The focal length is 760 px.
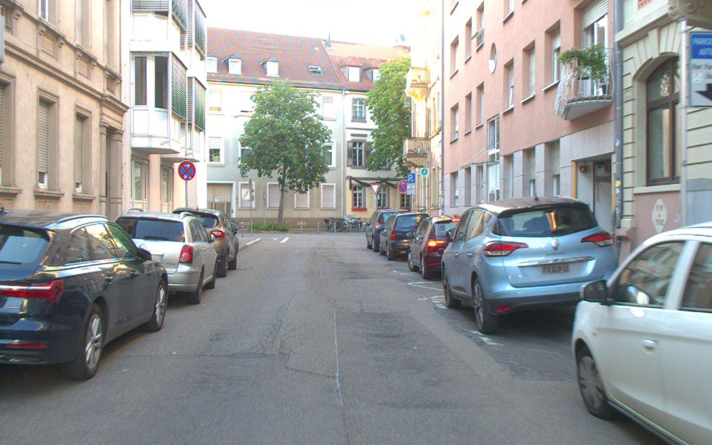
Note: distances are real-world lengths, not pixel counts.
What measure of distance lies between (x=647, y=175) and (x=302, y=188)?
159 ft

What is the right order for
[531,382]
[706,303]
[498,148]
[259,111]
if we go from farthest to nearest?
[259,111]
[498,148]
[531,382]
[706,303]

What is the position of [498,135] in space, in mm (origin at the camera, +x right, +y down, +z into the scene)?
(4747, -2758, 25554)

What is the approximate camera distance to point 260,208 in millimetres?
65375

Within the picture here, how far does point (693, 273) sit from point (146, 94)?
80.2 ft

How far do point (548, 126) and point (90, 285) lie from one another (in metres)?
15.1

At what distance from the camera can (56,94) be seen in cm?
1696

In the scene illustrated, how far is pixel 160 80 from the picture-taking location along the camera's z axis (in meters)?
26.8

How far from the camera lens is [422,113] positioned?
140 ft

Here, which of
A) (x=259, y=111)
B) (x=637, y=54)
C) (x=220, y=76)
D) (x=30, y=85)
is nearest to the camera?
(x=637, y=54)

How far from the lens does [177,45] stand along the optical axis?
1001 inches

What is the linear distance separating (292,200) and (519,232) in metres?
57.6

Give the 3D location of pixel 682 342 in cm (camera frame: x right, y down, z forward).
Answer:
(186, 65, 443)

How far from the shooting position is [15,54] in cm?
1444

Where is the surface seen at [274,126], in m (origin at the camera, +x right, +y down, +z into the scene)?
(-6.27, -7.07, 58.61)

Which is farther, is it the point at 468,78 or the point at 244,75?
the point at 244,75

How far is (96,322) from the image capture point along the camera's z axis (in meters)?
7.01

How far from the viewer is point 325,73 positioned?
69.7 m

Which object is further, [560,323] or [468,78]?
[468,78]

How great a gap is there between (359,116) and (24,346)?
6430 cm

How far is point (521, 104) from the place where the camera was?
22257mm

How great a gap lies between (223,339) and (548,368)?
3.86m

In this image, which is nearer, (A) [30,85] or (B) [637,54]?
(B) [637,54]
